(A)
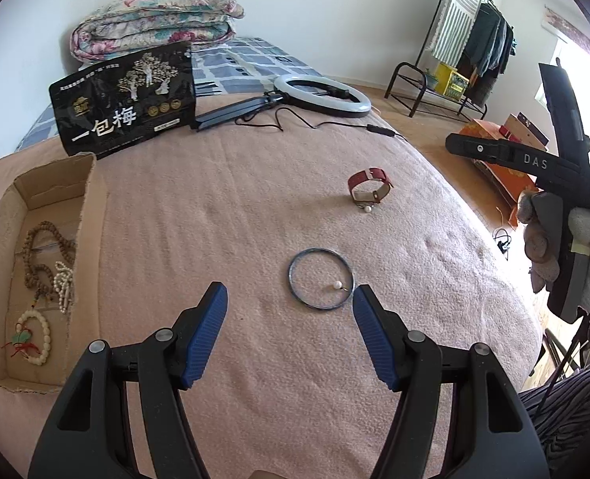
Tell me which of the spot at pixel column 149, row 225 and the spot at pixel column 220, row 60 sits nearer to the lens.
the spot at pixel column 149, row 225
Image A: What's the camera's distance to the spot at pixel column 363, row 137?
roughly 44.9 centimetres
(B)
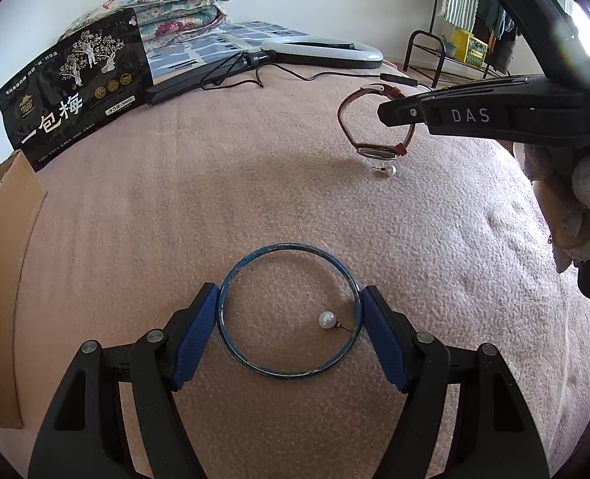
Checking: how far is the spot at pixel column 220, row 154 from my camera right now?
roughly 18.3 centimetres
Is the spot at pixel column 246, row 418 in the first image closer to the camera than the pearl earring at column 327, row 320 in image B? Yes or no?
no
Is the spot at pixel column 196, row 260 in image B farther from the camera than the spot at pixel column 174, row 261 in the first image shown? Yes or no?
no
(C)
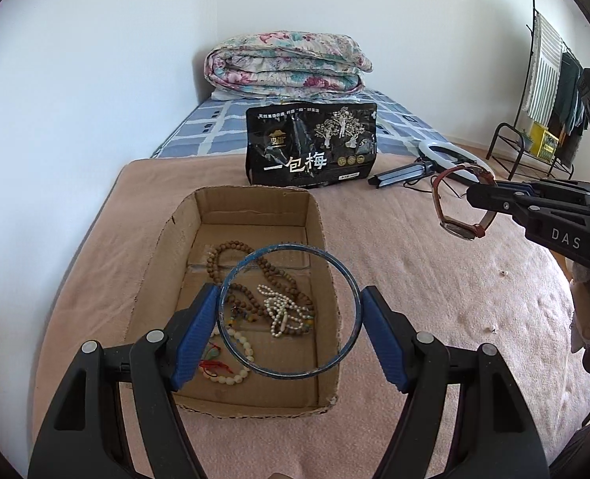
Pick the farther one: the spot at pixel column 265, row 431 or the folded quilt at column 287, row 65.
the folded quilt at column 287, row 65
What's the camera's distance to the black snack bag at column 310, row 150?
roughly 38.2 centimetres
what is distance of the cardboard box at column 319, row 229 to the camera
roughly 27.1 centimetres
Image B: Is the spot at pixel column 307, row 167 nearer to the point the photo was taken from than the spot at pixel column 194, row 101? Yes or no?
yes
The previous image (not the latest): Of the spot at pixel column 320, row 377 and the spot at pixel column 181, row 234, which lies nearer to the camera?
the spot at pixel column 320, row 377
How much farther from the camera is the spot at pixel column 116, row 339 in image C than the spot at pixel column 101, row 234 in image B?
7.0 centimetres
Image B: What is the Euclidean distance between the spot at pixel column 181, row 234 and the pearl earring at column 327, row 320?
roughly 9.9 centimetres
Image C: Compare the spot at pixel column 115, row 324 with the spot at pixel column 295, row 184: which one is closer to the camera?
the spot at pixel column 115, row 324
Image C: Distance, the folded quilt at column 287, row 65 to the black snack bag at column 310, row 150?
roughly 75.1 centimetres
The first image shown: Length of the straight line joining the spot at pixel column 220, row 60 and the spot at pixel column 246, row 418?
roughly 96.0 centimetres
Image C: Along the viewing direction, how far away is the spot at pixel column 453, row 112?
roughly 144.8 centimetres
